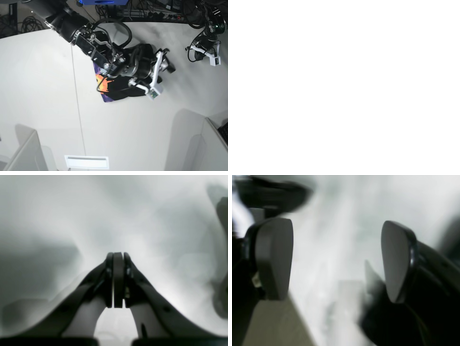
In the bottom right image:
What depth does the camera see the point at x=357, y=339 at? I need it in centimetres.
30 centimetres
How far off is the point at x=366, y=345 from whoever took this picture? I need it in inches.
11 inches
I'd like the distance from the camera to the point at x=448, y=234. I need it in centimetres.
26 centimetres
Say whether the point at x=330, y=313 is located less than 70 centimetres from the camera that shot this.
yes
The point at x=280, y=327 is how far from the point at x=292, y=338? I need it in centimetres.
12 centimetres
